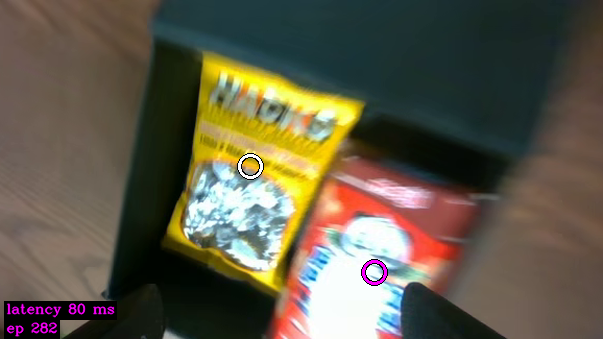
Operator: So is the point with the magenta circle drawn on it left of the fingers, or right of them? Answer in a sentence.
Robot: The side of the gripper that the point with the magenta circle drawn on it is on is the right.
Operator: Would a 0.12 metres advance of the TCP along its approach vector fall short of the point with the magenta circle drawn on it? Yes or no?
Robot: no
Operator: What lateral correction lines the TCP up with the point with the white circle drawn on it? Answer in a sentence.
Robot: Seen from the wrist camera, the point with the white circle drawn on it is offset from the fingertips by 0.020 metres to the left.
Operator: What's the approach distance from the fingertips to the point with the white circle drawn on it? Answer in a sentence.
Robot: Only counting the approach direction, the point with the white circle drawn on it is forward of the fingertip plane by 0.149 metres.
